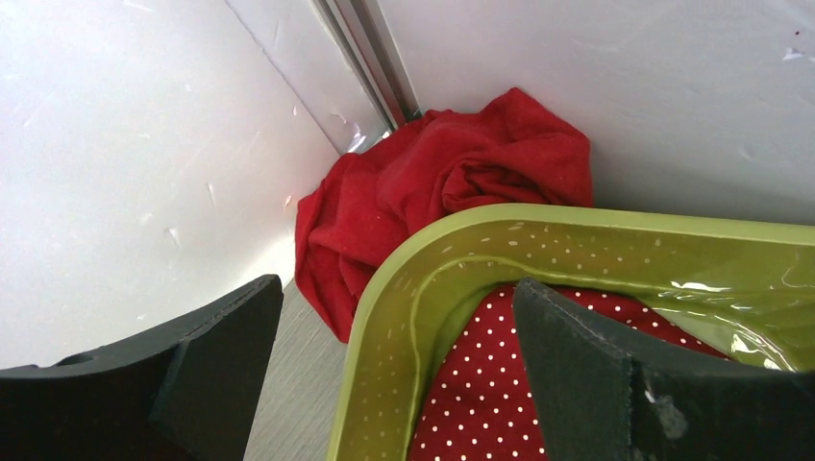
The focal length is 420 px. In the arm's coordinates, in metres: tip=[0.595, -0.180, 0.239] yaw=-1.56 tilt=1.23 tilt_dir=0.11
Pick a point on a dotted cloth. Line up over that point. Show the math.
Dotted cloth: pixel (480, 418)
Spot straight below the gripper: (460, 332)
Gap right in the picture ≈ 0.010 m
Gap up in the picture ≈ -0.055 m
Picture right, in the arm's axes = (cos(yaw), sin(yaw)) = (cos(-1.56), sin(-1.56)) = (0.011, -1.000)
Picture up, in the arm's axes = (-sin(yaw), cos(yaw)) = (1.000, 0.011)
Move = gap right × picture right + gap up × picture up = 0.010 × (0.011, -1.000) + (-0.055) × (1.000, 0.011) = (-0.055, -0.011) m
Target = tip + move = (0.595, -0.180) + (-0.055, -0.011) = (0.540, -0.191) m
Distance to move = √((-0.055)² + (-0.011)²) = 0.056 m
Already lined up (within 0.02 m)? 0.056 ≥ 0.02, so no
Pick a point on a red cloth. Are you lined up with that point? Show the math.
Red cloth: pixel (459, 162)
Spot straight below the gripper: (460, 332)
Gap right in the picture ≈ 0.016 m
Gap up in the picture ≈ 0.090 m
Picture right, in the arm's axes = (cos(yaw), sin(yaw)) = (cos(-1.56), sin(-1.56)) = (0.011, -1.000)
Picture up, in the arm's axes = (-sin(yaw), cos(yaw)) = (1.000, 0.011)
Move = gap right × picture right + gap up × picture up = 0.016 × (0.011, -1.000) + 0.090 × (1.000, 0.011) = (0.090, -0.015) m
Target = tip + move = (0.595, -0.180) + (0.090, -0.015) = (0.685, -0.195) m
Distance to move = √(0.090² + (-0.015)²) = 0.091 m
Lined up (within 0.02 m)? 0.091 ≥ 0.02, so no
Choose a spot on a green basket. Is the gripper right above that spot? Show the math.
Green basket: pixel (720, 273)
Spot straight below the gripper: (460, 332)
Gap right in the picture ≈ 0.142 m
Gap up in the picture ≈ 0.018 m
Picture right, in the arm's axes = (cos(yaw), sin(yaw)) = (cos(-1.56), sin(-1.56)) = (0.011, -1.000)
Picture up, in the arm's axes = (-sin(yaw), cos(yaw)) = (1.000, 0.011)
Move = gap right × picture right + gap up × picture up = 0.142 × (0.011, -1.000) + 0.018 × (1.000, 0.011) = (0.020, -0.142) m
Target = tip + move = (0.595, -0.180) + (0.020, -0.142) = (0.615, -0.322) m
Distance to move = √(0.020² + (-0.142)²) = 0.143 m
Lined up (within 0.02 m)? 0.143 ≥ 0.02, so no
